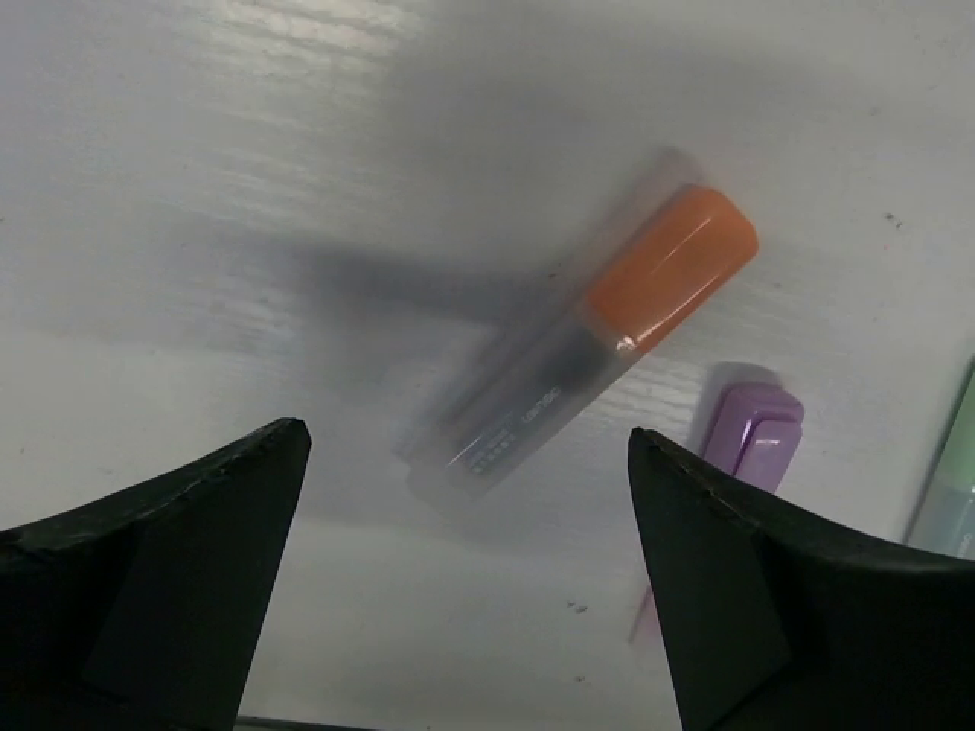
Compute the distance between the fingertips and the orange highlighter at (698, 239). About 0.079 metres
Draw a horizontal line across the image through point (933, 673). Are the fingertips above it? Yes
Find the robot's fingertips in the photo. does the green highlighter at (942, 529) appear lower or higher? Lower
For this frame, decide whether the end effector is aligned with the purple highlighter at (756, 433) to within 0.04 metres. No
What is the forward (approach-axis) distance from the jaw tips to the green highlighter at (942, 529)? About 0.008 metres
